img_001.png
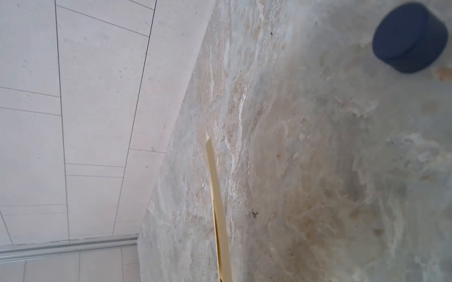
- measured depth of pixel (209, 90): 0.36 metres
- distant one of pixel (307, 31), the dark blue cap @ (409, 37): pixel (307, 31)
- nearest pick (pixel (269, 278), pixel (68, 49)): pixel (269, 278)
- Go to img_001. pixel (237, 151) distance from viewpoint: 0.28 metres
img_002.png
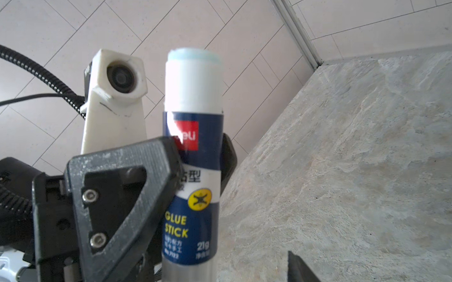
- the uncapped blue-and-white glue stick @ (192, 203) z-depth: 0.08 metres
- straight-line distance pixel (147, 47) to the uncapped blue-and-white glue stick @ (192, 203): 0.62 metres
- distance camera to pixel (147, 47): 0.60 metres
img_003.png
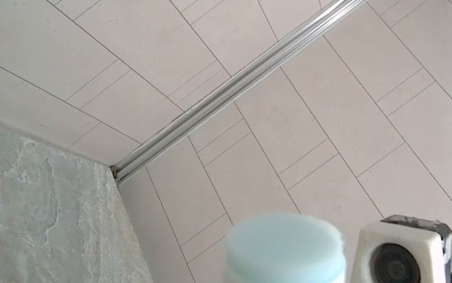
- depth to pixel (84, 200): 0.75 metres
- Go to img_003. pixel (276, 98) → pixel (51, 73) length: 0.44 metres
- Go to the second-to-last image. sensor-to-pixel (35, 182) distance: 0.12 metres
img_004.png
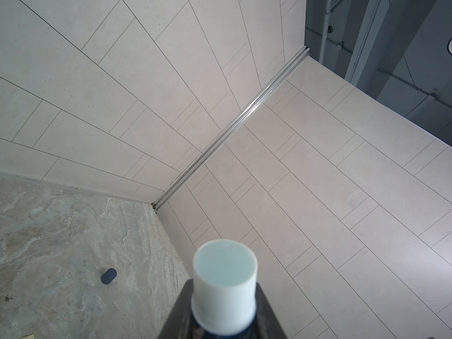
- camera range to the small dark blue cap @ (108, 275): 0.43 metres
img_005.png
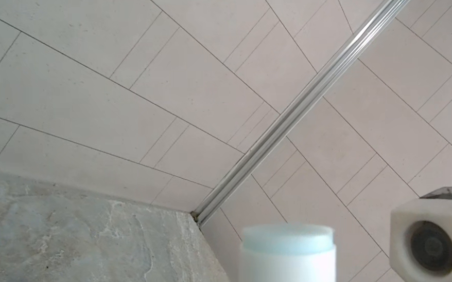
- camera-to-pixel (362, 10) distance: 0.78 metres
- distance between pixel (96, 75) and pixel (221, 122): 0.27 metres
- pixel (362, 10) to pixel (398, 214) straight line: 0.76 metres
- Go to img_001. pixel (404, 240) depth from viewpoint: 0.13 metres
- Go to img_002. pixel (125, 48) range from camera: 0.58 metres
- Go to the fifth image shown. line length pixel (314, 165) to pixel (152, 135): 0.36 metres
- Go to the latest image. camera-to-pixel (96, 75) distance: 0.60 metres
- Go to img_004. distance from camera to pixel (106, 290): 0.42 metres
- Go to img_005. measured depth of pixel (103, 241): 0.62 metres
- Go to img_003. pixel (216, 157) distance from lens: 0.89 metres
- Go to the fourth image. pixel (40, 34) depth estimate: 0.36 metres
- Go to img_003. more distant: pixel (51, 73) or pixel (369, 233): pixel (51, 73)
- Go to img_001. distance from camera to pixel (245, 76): 0.28 metres
